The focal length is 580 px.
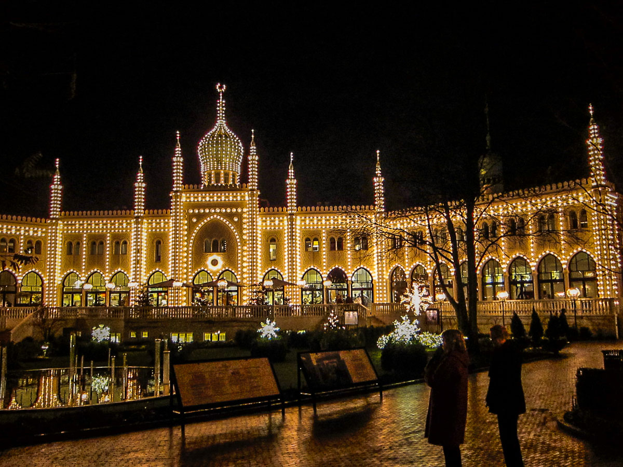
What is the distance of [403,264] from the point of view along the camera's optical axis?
4578 cm

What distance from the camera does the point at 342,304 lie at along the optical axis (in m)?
34.6

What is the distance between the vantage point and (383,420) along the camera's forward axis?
35.5 feet

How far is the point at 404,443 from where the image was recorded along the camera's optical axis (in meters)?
8.96

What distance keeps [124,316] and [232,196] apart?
15.4 m

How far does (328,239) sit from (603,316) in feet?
75.6

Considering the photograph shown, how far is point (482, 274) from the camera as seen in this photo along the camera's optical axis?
41938 mm

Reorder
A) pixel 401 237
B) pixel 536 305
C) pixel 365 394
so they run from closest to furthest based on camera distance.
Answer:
1. pixel 365 394
2. pixel 401 237
3. pixel 536 305

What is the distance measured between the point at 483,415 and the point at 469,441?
1.90 metres

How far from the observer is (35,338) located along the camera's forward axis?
34500 mm

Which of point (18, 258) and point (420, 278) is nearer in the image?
point (18, 258)

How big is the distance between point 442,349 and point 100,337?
28.6 metres

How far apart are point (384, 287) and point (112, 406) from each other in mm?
34916

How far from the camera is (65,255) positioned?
161ft

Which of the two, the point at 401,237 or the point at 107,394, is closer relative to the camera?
the point at 107,394

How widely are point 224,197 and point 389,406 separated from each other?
1451 inches

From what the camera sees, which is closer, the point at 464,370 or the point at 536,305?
the point at 464,370

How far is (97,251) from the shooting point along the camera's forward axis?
4916 centimetres

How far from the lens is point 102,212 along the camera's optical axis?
49562 mm

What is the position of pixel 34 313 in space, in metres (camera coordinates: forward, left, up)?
(34.97, 16.80, -4.82)

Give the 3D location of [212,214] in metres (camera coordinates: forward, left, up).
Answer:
(47.28, 8.09, 1.59)

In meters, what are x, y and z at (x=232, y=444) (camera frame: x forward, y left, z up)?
(9.23, 1.27, -3.37)

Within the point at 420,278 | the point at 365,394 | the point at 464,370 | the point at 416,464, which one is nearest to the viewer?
the point at 464,370
